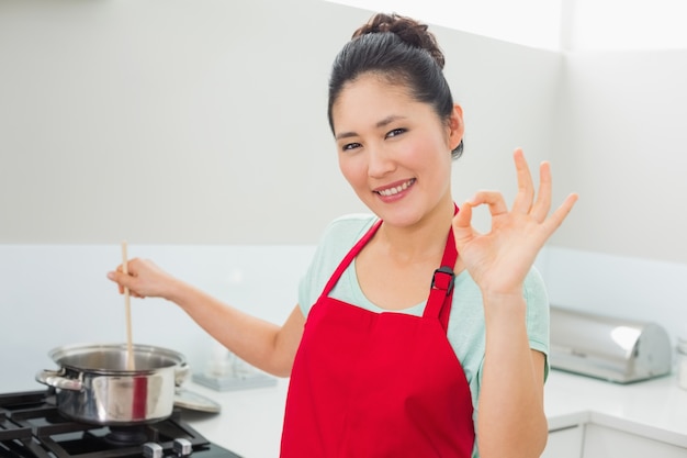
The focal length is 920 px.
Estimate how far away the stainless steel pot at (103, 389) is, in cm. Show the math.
Edges: (35, 375), (186, 374)
Actual span ≈ 29.1 cm
Apparent span = √((186 − 35)² + (375 − 374)²) = 151 px
Distance from the camera = focal length × actual span ÷ apparent span = 920 × 29.1 ÷ 151 = 177.3 cm
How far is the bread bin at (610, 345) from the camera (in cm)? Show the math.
Edges: (550, 338), (671, 359)
Actual span ≈ 37.0 cm
Apparent span = √((671 − 550)² + (359 − 338)²) = 123 px
Distance from the camera = focal length × actual span ÷ apparent span = 920 × 37.0 ÷ 123 = 276.7 cm
